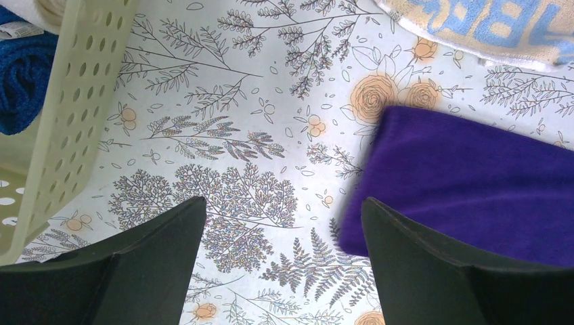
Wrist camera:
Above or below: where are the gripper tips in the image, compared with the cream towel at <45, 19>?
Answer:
The gripper tips appear below the cream towel at <45, 19> in the image.
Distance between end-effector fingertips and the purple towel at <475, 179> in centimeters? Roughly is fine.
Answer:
Approximately 21 cm.
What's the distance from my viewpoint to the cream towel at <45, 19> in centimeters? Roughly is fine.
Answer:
Roughly 15 cm from the viewpoint.
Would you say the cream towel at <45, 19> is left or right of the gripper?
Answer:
Pretty sure it's left.
